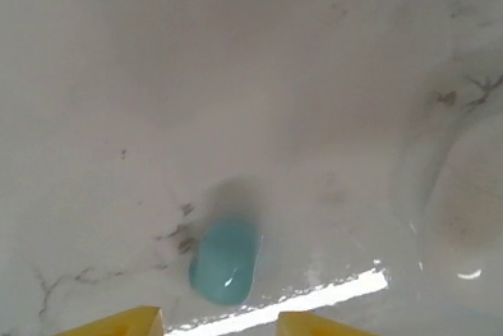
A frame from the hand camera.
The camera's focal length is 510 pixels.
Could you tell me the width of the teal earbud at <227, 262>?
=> about 1.4 cm
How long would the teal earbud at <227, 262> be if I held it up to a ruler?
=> about 2.2 cm
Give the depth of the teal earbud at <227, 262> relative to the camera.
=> about 11.9 cm
